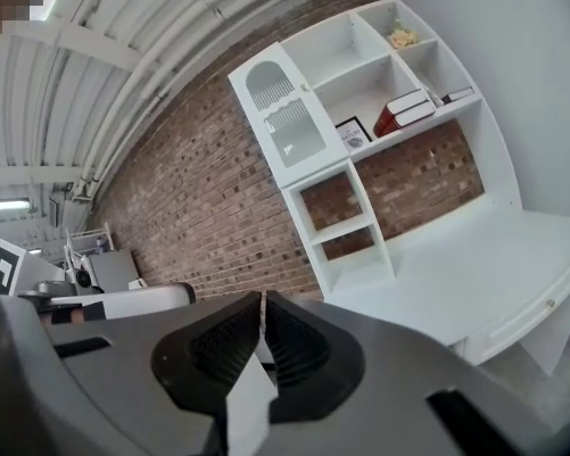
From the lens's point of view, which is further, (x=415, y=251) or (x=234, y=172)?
(x=234, y=172)

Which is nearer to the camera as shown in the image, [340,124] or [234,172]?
[340,124]

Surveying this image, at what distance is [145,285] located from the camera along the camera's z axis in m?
1.328

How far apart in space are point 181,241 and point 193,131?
96.1cm

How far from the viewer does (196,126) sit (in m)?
1.127

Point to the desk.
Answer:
(495, 260)

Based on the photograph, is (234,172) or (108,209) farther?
(108,209)

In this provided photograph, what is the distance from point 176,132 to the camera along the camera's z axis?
119.4 cm

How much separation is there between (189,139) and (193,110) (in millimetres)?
250

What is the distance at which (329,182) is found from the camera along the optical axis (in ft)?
3.070

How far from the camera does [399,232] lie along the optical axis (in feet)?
2.890

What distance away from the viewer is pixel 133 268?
1619mm

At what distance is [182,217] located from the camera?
132.4 centimetres

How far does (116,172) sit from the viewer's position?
1.625 m

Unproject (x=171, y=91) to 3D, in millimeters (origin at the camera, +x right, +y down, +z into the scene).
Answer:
(-996, -1208, 1059)

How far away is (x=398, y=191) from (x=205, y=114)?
143.6cm

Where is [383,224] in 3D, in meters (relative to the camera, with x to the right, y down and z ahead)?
(0.546, -0.011, 0.899)

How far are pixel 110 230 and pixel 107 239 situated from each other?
201mm
